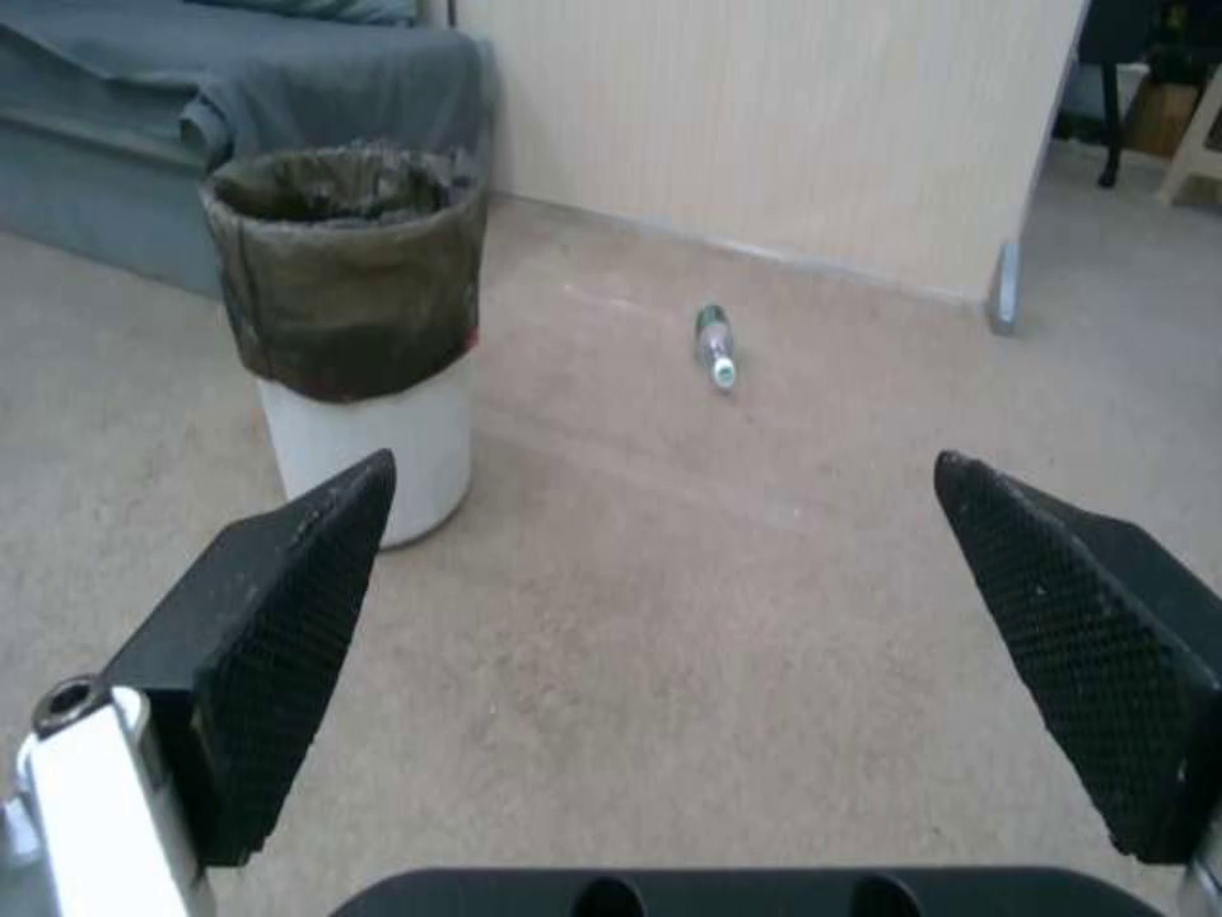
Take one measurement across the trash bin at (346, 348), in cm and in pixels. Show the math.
True span ≈ 20.6 cm
Endpoints: (240, 358), (475, 336)
Apparent span = √((475 − 240)² + (358 − 336)²) = 236 px
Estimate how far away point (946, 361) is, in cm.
105.2
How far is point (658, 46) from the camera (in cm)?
140.1
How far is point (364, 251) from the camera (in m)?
0.49
